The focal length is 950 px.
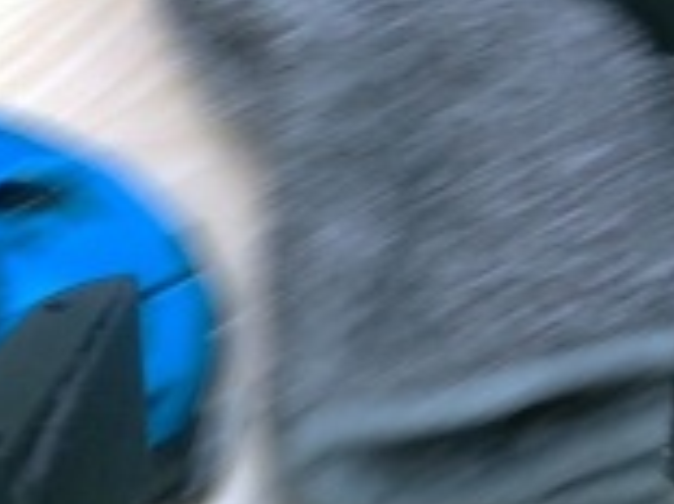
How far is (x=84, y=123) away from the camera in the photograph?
0.599 ft

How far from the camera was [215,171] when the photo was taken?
0.177 meters

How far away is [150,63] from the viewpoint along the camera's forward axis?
19.3cm

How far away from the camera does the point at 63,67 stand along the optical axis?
19.0 cm

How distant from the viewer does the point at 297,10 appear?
159mm

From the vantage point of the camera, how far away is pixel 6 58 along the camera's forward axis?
0.191 meters

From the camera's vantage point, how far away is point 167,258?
144mm

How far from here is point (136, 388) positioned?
0.095m

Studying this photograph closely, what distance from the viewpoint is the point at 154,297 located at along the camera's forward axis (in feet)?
0.460
